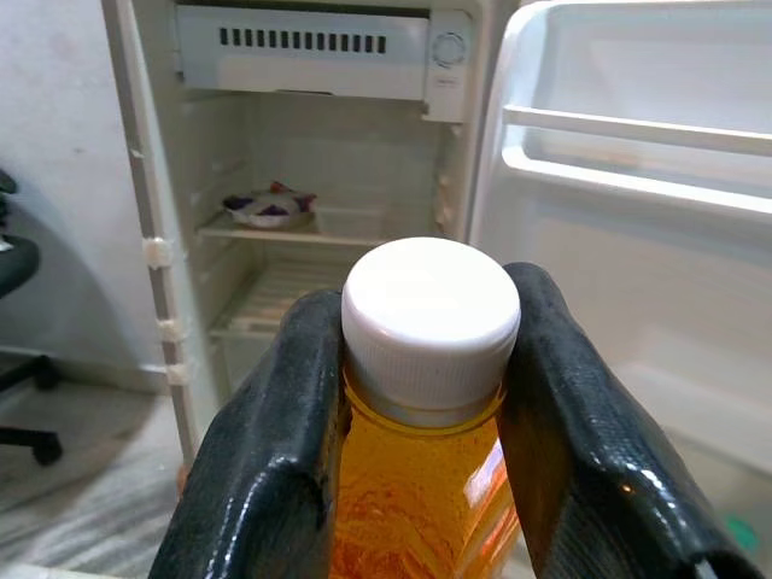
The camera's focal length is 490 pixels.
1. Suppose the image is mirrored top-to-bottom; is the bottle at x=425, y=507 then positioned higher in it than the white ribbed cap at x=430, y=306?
yes
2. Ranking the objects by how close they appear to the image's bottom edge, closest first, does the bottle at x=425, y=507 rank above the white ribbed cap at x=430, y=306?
yes
